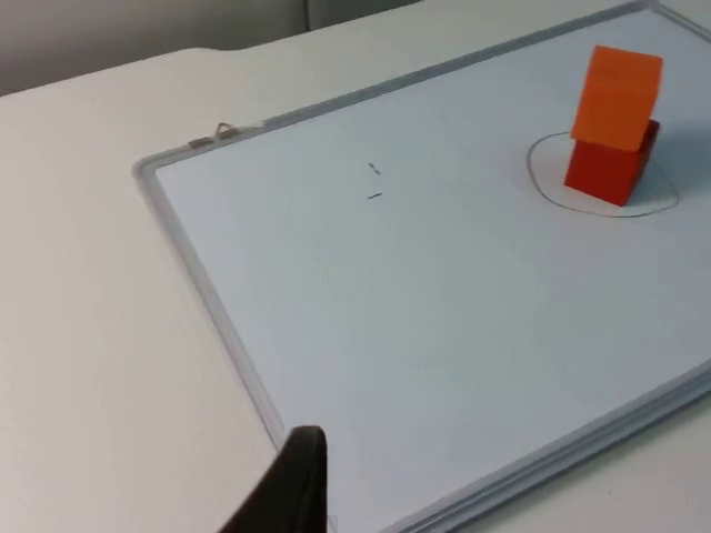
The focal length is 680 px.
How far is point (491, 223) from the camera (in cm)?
53.5
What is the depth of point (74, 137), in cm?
63.1
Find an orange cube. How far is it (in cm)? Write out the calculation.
Position in the image: (620, 91)
Opposite edges: (606, 145), (631, 52)
Apparent span = sqrt((631 - 606)^2 + (145 - 52)^2) = 96 px
Physical span ≈ 6.8 cm
Depth = focal length * physical span / apparent span = 680 * 6.8 / 96 = 48.2 cm
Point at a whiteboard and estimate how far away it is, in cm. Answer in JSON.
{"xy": [408, 304], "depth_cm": 48.6}
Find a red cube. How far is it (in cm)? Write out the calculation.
Position in the image: (606, 172)
Opposite edges: (576, 141), (645, 166)
Apparent span = sqrt((645 - 576)^2 + (166 - 141)^2) = 73 px
Physical span ≈ 5.7 cm
Depth = focal length * physical span / apparent span = 680 * 5.7 / 73 = 53.1 cm
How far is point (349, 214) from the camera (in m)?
0.547
